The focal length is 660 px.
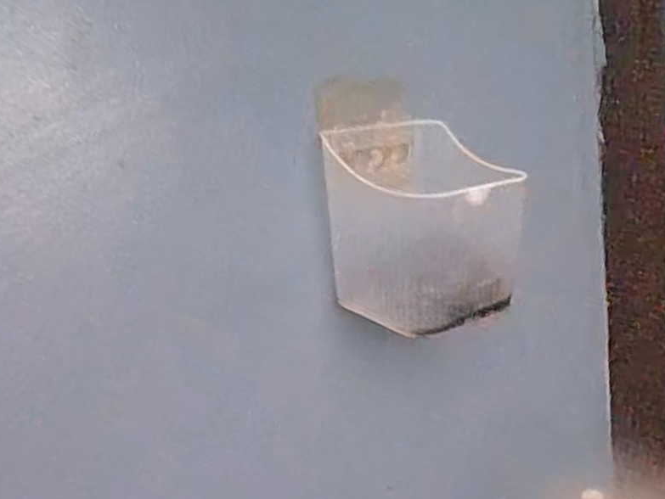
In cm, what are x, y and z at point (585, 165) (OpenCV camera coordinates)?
(21.6, -7.1, 56.3)

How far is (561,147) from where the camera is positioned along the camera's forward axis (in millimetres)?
554

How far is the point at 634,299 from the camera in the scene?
23.34 inches

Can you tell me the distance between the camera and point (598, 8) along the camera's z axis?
1.737 ft

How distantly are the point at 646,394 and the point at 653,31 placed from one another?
0.314m

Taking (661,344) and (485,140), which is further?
(661,344)

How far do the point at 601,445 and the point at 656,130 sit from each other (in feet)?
0.945

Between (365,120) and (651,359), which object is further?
(651,359)

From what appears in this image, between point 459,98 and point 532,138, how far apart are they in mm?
81

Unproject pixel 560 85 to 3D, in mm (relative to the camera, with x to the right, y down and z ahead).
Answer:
(187, -135, 540)

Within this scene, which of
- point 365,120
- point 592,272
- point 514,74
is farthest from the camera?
point 592,272

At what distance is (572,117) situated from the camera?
55.0cm

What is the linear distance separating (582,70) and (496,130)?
0.295ft

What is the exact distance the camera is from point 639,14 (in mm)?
528

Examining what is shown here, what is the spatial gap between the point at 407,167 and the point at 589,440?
344 mm

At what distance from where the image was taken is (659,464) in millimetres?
595

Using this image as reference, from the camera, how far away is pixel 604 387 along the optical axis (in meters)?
0.609

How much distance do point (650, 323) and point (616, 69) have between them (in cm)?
22.5

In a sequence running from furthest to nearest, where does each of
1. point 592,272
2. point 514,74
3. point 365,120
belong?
point 592,272, point 514,74, point 365,120

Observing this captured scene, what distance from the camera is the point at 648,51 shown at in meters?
0.536

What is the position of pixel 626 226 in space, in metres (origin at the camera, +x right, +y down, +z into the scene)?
(0.258, -0.021, 0.580)

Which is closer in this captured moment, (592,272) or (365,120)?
(365,120)

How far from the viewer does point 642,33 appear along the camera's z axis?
0.533 m
